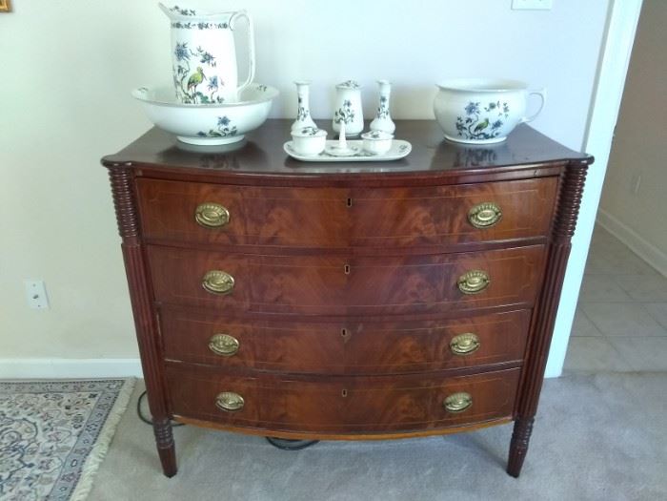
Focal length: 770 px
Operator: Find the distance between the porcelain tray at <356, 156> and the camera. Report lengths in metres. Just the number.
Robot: 1.81
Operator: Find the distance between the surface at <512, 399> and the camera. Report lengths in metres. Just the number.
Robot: 2.07
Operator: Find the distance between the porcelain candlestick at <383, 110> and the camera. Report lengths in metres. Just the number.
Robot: 2.00
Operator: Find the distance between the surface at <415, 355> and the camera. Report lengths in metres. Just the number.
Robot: 1.95
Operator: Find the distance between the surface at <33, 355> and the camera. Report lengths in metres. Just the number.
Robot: 2.58
